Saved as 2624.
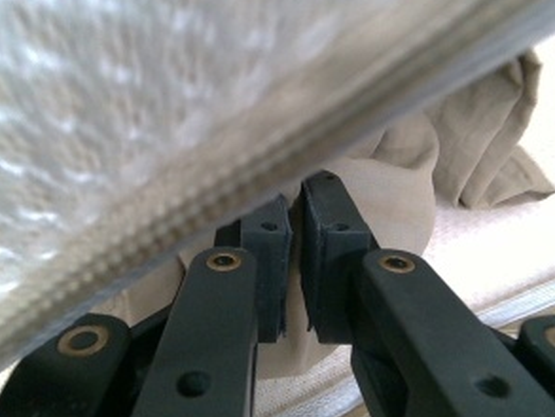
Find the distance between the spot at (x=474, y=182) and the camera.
5.8 inches

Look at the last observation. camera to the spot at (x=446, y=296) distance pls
2.6 inches

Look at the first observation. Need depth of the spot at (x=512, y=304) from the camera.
5.4 inches

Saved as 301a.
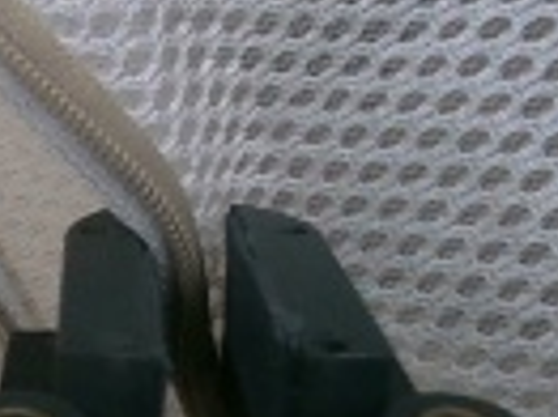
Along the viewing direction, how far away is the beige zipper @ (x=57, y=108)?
4.5 inches

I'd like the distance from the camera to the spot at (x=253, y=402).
3.4 inches

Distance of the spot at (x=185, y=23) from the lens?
4.6 inches

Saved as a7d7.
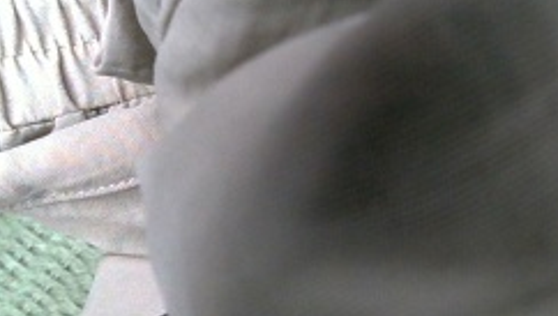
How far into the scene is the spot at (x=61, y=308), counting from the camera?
12.8 inches

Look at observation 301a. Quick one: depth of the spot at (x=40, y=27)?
4.7 inches

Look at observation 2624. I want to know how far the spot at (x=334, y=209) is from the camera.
3.6 inches

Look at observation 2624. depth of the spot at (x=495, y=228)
5.9 inches

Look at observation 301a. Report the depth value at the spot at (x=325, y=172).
4.5 inches

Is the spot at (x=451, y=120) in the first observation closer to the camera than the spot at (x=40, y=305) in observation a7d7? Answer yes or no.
yes

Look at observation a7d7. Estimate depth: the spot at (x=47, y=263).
12.8 inches

